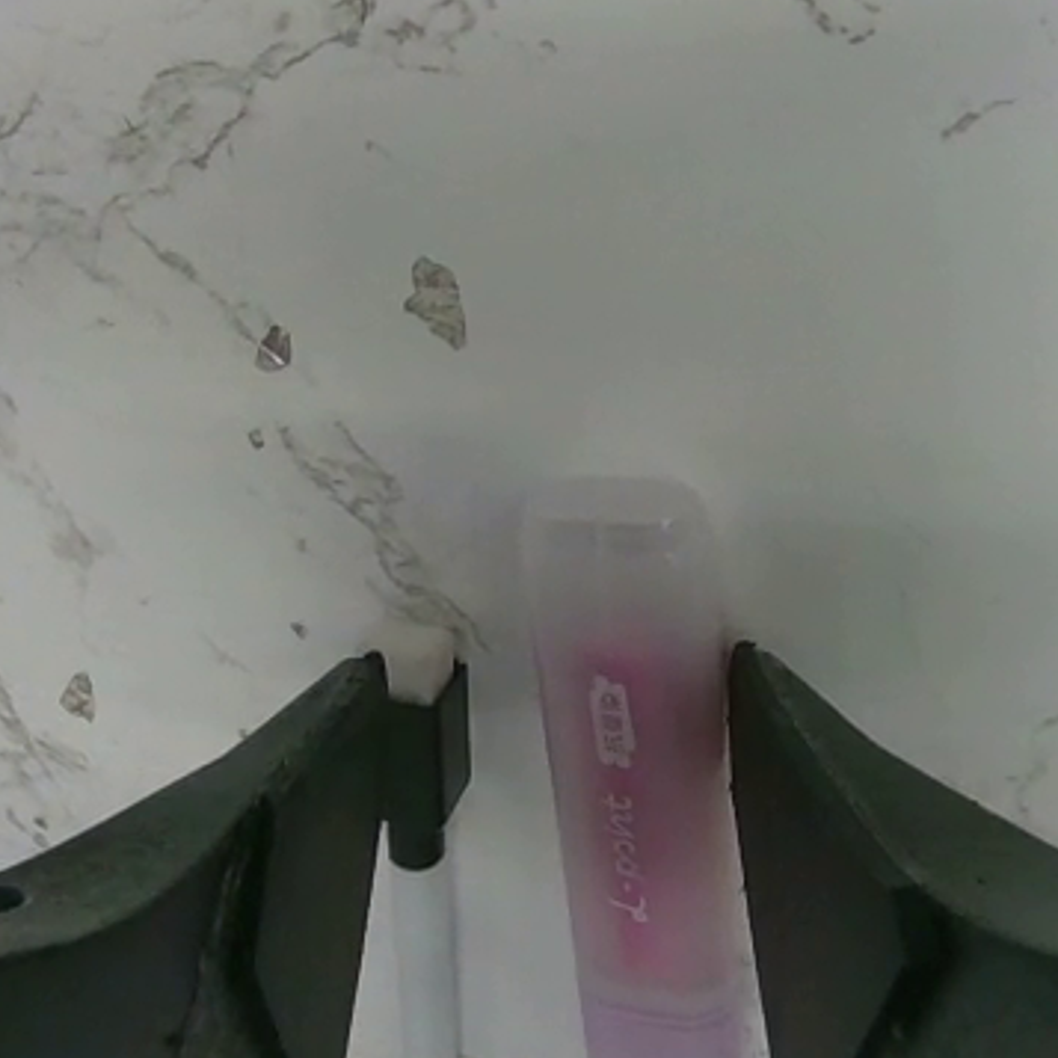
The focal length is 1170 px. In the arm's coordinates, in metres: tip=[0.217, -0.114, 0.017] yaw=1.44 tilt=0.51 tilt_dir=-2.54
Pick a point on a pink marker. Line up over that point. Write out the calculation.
Pink marker: at (623, 564)
Where the gripper would land: (570, 658)
Gap right in the picture ≈ 0.007 m
Gap up in the picture ≈ 0.014 m
Picture right, in the arm's axes = (cos(yaw), sin(yaw)) = (cos(1.44), sin(1.44)) = (0.130, 0.991)
Picture up, in the arm's axes = (-sin(yaw), cos(yaw)) = (-0.991, 0.130)
Move = gap right × picture right + gap up × picture up = 0.007 × (0.130, 0.991) + 0.014 × (-0.991, 0.130) = (-0.013, 0.009) m
Target = tip + move = (0.217, -0.114) + (-0.013, 0.009) = (0.204, -0.105) m
Distance to move = √((-0.013)² + 0.009²) = 0.016 m
Lined up before the move (within 0.02 m)? 0.016 < 0.02, so yes
